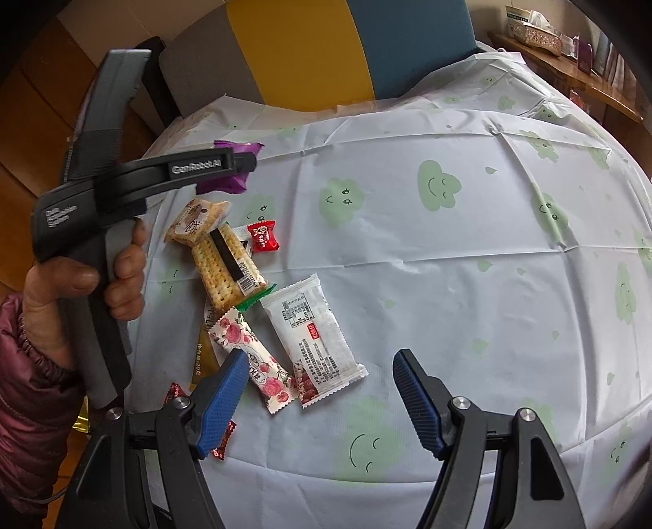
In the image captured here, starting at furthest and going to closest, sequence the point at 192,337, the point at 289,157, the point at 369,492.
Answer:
the point at 289,157, the point at 192,337, the point at 369,492

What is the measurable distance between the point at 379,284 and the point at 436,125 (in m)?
0.225

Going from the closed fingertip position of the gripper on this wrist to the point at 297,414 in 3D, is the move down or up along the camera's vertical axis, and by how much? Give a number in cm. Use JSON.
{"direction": "down", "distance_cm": 5.7}

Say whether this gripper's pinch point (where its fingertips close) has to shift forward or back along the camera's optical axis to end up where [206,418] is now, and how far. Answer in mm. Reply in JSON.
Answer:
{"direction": "back", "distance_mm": 62}

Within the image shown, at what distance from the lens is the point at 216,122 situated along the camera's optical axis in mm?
551

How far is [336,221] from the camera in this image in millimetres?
223

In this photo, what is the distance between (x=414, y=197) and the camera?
209 mm

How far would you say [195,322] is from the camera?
8.75 inches

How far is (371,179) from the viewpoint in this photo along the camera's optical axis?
233 millimetres

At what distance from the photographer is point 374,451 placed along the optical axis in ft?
0.446

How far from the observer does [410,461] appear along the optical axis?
0.410 feet

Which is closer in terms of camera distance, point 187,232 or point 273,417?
point 273,417

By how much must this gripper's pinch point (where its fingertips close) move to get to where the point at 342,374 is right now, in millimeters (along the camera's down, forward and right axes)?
(24, 29, 13)

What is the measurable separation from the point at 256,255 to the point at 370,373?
150 mm

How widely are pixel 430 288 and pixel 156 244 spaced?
1.135 feet

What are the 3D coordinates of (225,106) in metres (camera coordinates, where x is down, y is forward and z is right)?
(-0.551, 0.590, -0.292)

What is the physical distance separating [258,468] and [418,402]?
0.144m

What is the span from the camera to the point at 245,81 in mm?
616

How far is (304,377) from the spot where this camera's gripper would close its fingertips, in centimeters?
4.4

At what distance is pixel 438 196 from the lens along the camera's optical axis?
20.2 centimetres

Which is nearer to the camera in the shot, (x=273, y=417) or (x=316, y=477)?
(x=316, y=477)

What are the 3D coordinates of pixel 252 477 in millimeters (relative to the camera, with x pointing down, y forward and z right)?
(149, 145, -53)

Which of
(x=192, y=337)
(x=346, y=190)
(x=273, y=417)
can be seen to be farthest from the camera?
(x=346, y=190)

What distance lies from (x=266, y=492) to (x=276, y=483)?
1.4 cm

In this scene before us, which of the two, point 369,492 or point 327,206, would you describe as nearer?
point 369,492

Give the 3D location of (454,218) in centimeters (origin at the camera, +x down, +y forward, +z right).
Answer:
(-5.7, 18.9, 11.6)

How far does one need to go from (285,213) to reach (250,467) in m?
0.235
